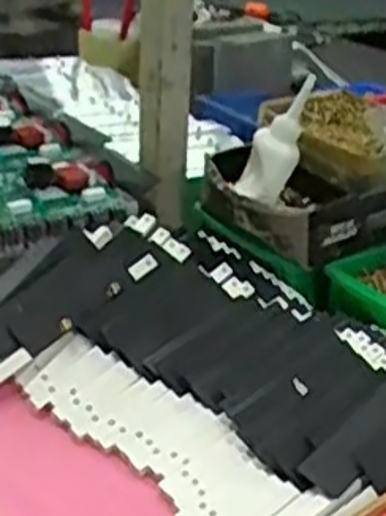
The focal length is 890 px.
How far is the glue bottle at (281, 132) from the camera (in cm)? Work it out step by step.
Edges: (310, 73), (257, 201)
True size ≈ 14.0 cm
Apparent size = √((310 - 257)² + (201 - 73)²) = 139 px
Distance from the camera = focal length × true size / apparent size = 890 × 14.0 / 139 = 89.6 cm
